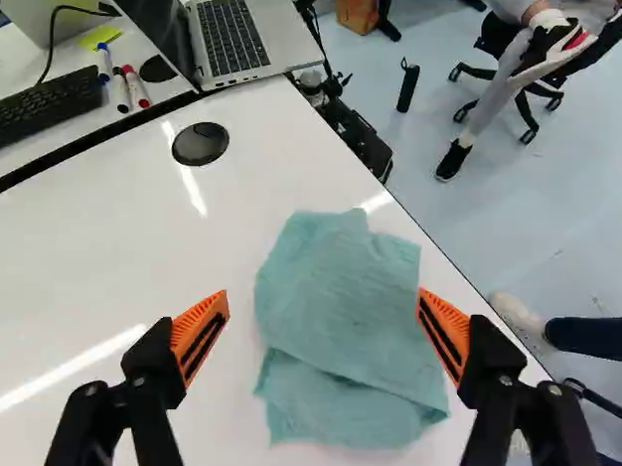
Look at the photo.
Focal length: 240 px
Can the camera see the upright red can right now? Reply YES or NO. NO
Any table in view? Reply YES or NO. YES
Report the depth value at the spot at pixel <347, 186>. Tell me briefly. The depth of the spot at pixel <347, 186> is 33.4cm.
